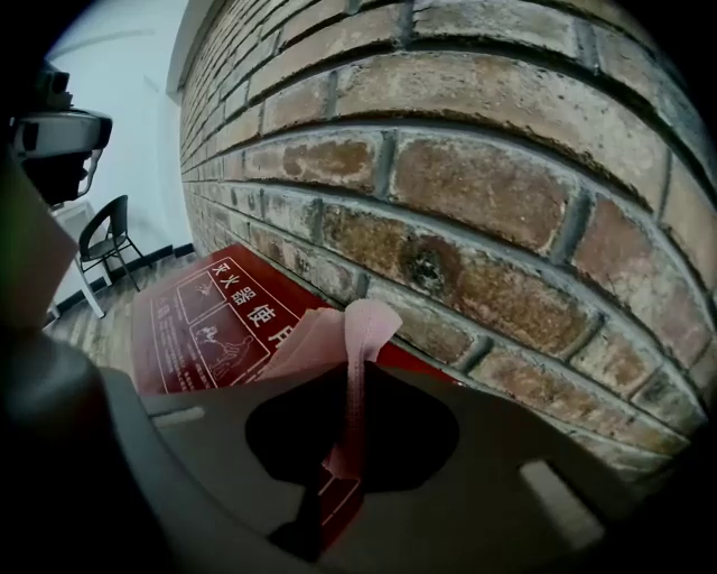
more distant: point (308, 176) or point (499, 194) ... point (308, 176)
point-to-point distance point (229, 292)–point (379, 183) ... 184 millimetres
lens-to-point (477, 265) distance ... 94 millimetres
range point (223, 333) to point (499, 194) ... 222 millimetres
